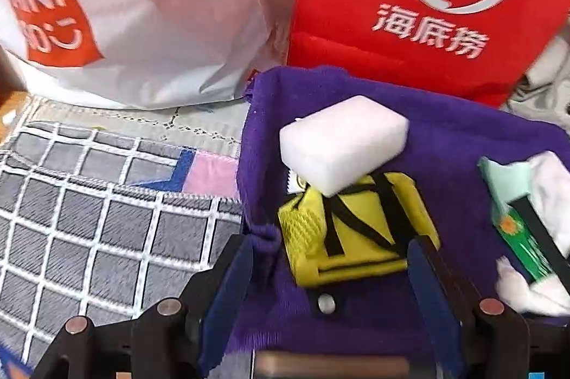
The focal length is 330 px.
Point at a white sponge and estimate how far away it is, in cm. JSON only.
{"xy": [344, 142], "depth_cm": 21.4}
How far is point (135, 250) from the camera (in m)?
0.194
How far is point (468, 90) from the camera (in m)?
0.297
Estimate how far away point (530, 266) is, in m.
0.235
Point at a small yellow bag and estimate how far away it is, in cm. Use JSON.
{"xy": [363, 231], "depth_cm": 22.2}
